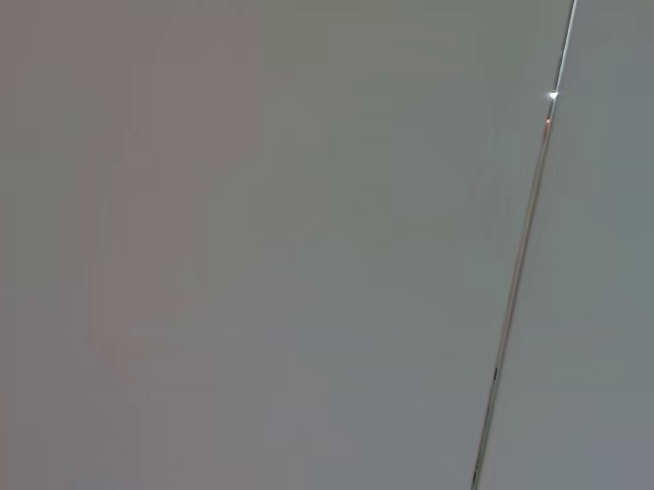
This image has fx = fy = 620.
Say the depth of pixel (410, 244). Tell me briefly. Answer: The distance from the camera to pixel (410, 244) is 11.7 in.
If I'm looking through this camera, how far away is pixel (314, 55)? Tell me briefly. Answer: The camera is separated from pixel (314, 55) by 12.0 in.
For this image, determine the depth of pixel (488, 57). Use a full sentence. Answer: From the look of it, pixel (488, 57) is 11.9 in from the camera.
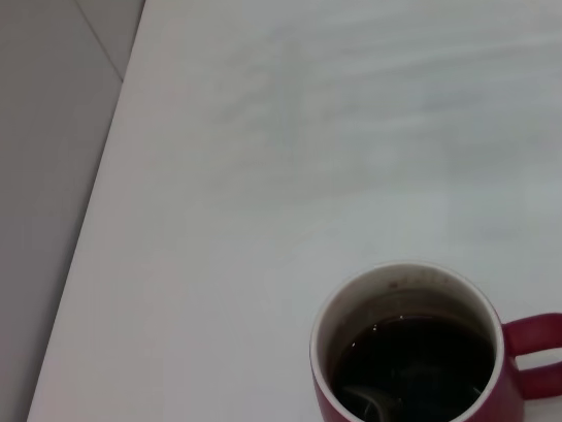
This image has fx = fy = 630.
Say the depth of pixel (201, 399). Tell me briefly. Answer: The distance from the camera to pixel (201, 399) is 14.4 in.
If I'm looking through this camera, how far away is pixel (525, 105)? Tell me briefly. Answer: The camera is separated from pixel (525, 105) by 17.3 in.
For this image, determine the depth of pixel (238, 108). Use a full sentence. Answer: From the look of it, pixel (238, 108) is 20.6 in from the camera.
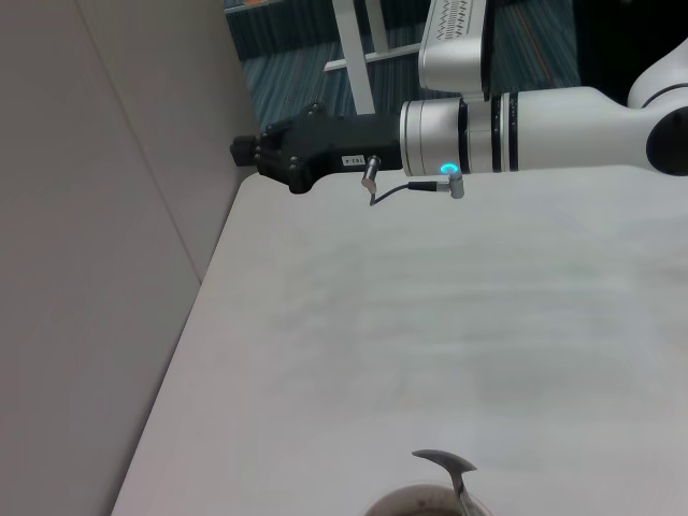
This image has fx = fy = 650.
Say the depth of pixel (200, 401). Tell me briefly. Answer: The distance from the camera to pixel (200, 401) is 21.6 in.
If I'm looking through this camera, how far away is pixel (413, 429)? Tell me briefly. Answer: The camera is separated from pixel (413, 429) by 18.8 in.
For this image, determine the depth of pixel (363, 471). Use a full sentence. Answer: From the look of it, pixel (363, 471) is 18.0 in from the camera.
